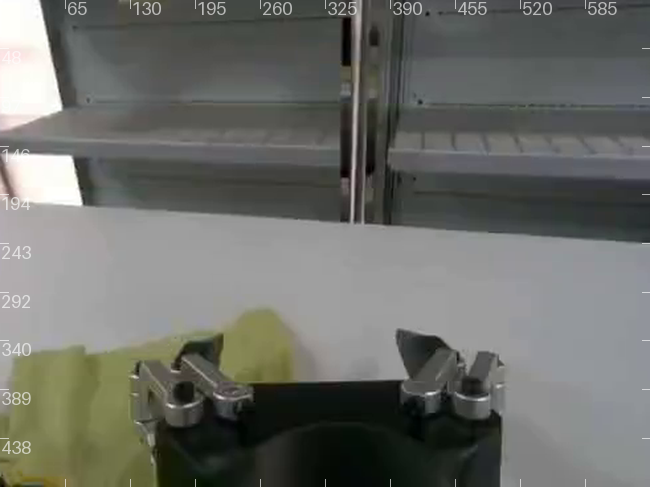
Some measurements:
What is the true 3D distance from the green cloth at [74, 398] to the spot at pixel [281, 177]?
About 107.4 centimeters.

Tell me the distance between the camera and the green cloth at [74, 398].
About 21.2 centimeters.

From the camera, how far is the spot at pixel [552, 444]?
About 19.5 centimeters.

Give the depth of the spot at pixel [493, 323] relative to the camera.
About 26.9 centimeters.

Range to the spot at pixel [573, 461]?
About 18.8 centimeters.

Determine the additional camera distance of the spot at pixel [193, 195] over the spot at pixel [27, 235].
About 95.3 centimeters.

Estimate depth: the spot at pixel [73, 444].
About 18.9 centimeters.

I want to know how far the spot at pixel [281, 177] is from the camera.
About 125.3 centimeters.

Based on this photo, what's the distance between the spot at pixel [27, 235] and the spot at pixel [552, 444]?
About 42.8 centimeters.

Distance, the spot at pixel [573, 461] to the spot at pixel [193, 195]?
About 128.0 centimeters.

